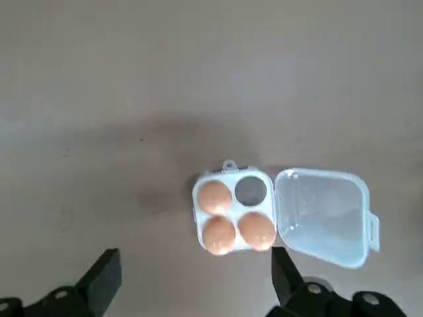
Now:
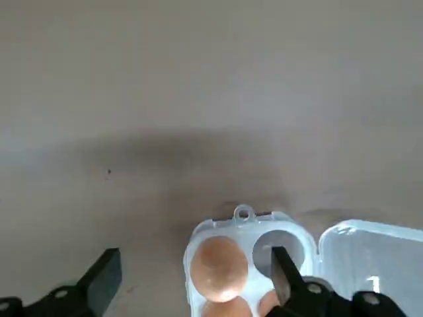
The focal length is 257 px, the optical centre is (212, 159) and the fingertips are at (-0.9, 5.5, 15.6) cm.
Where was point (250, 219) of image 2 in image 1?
[233, 169]
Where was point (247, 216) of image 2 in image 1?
[231, 166]
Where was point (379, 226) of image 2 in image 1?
[314, 171]
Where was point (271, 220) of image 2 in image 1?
[247, 169]
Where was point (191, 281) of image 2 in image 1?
[197, 208]
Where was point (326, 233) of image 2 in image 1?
[279, 176]
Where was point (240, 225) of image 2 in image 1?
[227, 172]
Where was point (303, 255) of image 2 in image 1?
[265, 191]
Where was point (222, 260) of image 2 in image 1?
[216, 193]
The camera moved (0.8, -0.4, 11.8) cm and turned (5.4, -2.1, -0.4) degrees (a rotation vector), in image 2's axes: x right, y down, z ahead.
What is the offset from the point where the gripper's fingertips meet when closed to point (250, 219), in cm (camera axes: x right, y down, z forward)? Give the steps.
Match in image 1: (233, 169)
Lens distortion: small
Without the rotation = (233, 169) rotated by (-5.4, 2.1, 0.4) degrees = (243, 194)
Disparity in y = 194 - 219 = -25 px
Pixels from centre = 194 - 159 = 35 px
Depth = (focal length · move down - pixels from centre · move ahead) / disparity = (257 · (-0.4) - 35 · 11.8) / (-25) = (-102.8 - 413) / (-25) = -515.8 / (-25) = 20.6 cm
Right of the camera = (x - centre x) · depth / focal length = (250 - 212) · 20.6 / 257 = 3.0 cm
Down from the camera = (y - centre y) · depth / focal length = (219 - 159) · 20.6 / 257 = 4.8 cm
Offset = (right, down, depth) - fingertips = (3.0, 4.8, 20.6) - (-0.9, 5.5, 15.6) = (3.9, -0.7, 5.0) cm
Between the fingers? no
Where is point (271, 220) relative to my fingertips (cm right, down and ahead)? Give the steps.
Match in image 1: (247, 169)
Lens distortion: small
Without the rotation = (247, 169) rotated by (-5.4, 2.1, 0.4) degrees = (257, 194)
Disparity in y = 194 - 220 = -26 px
Pixels from centre = 194 - 159 = 35 px
Depth = (focal length · move down - pixels from centre · move ahead) / disparity = (257 · (-0.4) - 35 · 11.8) / (-26) = (-102.8 - 413) / (-26) = -515.8 / (-26) = 19.8 cm
Right of the camera = (x - centre x) · depth / focal length = (271 - 212) · 19.8 / 257 = 4.5 cm
Down from the camera = (y - centre y) · depth / focal length = (220 - 159) · 19.8 / 257 = 4.7 cm
Offset = (right, down, depth) - fingertips = (4.5, 4.7, 19.8) - (-0.9, 5.5, 15.6) = (5.4, -0.8, 4.2) cm
Between the fingers? no
